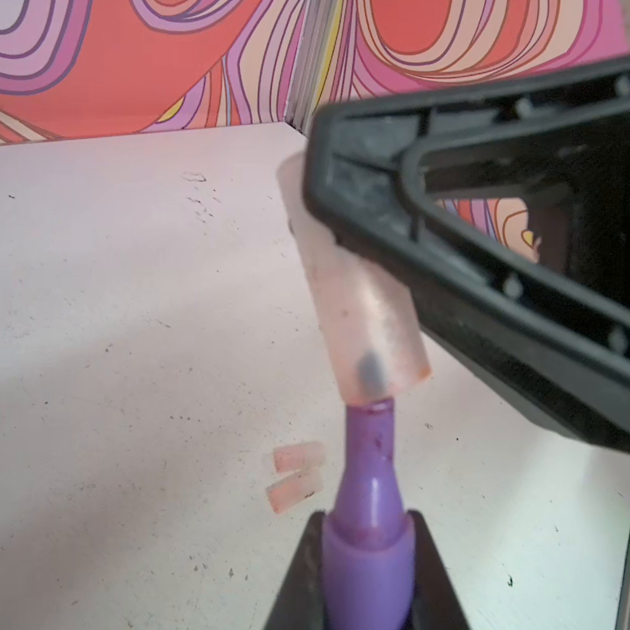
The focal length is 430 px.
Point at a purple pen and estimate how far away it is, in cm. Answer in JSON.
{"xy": [367, 527], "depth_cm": 6.1}
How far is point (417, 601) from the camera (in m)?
0.060
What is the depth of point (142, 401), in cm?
31.2
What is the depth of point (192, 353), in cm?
35.6
